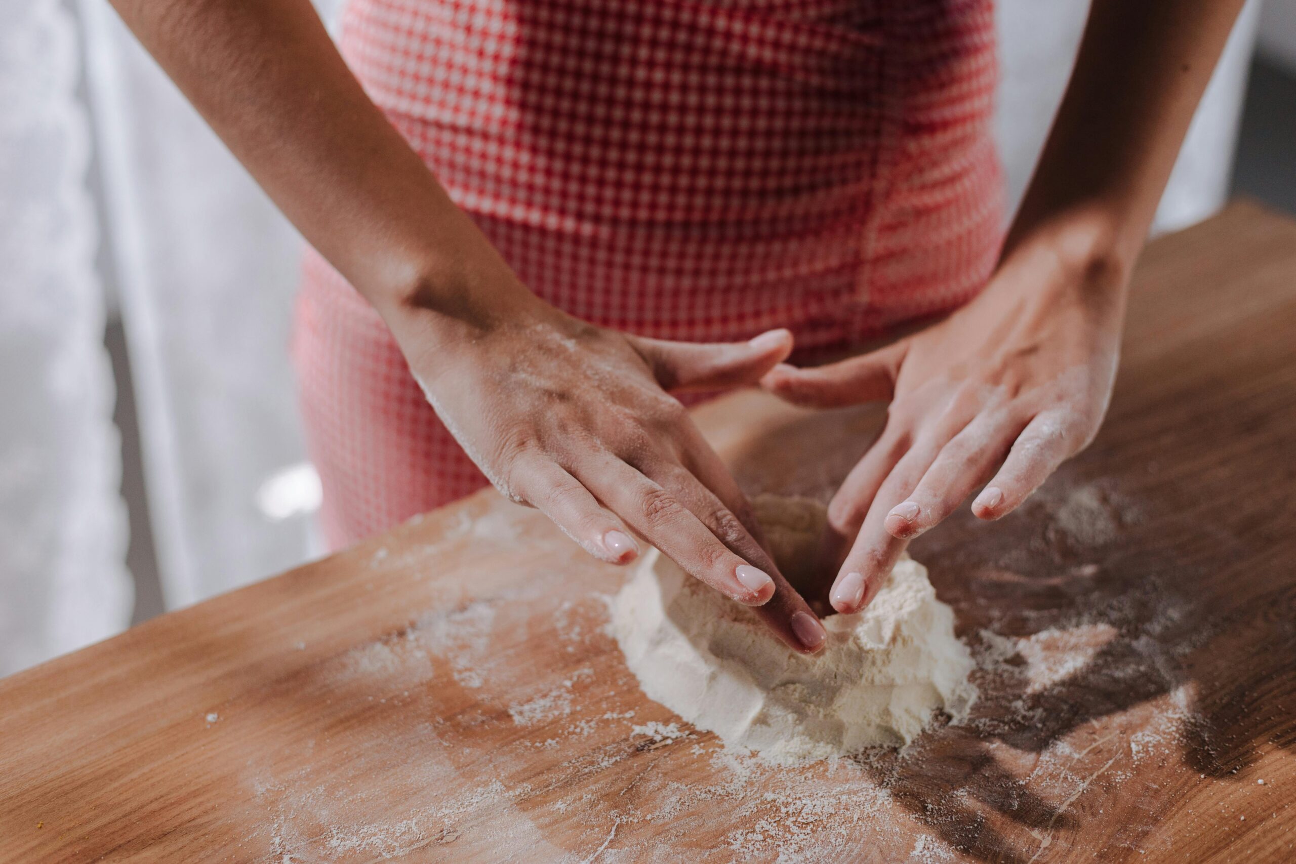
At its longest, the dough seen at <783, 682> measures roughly 13.5 cm.
